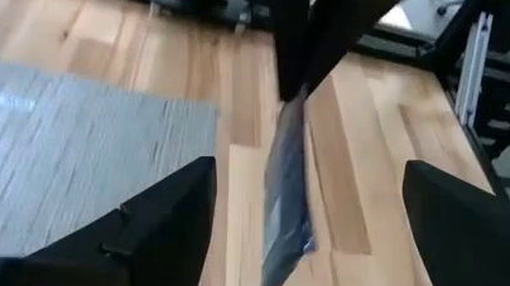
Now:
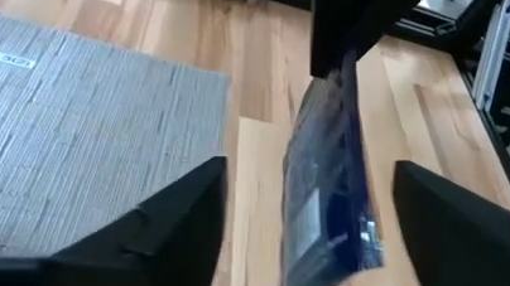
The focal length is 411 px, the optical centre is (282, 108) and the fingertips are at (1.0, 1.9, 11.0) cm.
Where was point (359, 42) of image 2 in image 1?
[312, 77]
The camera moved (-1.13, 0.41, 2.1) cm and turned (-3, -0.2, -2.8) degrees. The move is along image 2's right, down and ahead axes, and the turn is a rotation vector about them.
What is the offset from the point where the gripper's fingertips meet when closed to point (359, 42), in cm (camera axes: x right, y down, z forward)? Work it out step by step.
Same point in image 1: (312, 77)
Lens distortion: small
With the camera's turn undone = (312, 77) rotated by (3, 0.2, 2.8) degrees = (316, 57)
Parallax in x = 316 - 359 = -43 px
Pixels from centre = 316 - 282 = 34 px
Depth = (focal length * move right - pixels from centre * move ahead) / parallax = (411 * (-1.13) - 34 * 2.1) / (-43) = (-464.43 - 71.4) / (-43) = -535.83 / (-43) = 12.5 cm
Right of the camera = (x - centre x) * depth / focal length = (359 - 282) * 12.5 / 411 = 2.3 cm
Down from the camera = (y - centre y) * depth / focal length = (42 - 108) * 12.5 / 411 = -2.0 cm
Offset = (right, down, depth) - fingertips = (2.3, -2.0, 12.5) - (1.0, 1.9, 11.0) = (1.3, -3.9, 1.5) cm
Would the fingertips close on that exact spot? no
